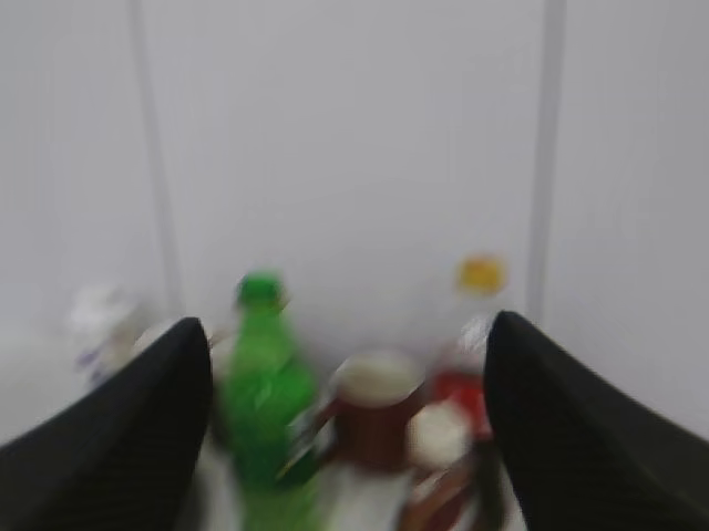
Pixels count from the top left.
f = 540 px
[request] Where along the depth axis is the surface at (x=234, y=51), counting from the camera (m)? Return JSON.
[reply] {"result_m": 0.540}
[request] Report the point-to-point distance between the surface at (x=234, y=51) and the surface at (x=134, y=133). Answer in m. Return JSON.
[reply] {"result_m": 0.152}
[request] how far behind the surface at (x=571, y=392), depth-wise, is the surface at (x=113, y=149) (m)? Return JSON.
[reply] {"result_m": 0.527}
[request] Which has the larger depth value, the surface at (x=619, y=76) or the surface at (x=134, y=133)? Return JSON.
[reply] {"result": "surface at (x=134, y=133)"}
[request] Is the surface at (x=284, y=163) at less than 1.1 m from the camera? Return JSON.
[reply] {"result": true}
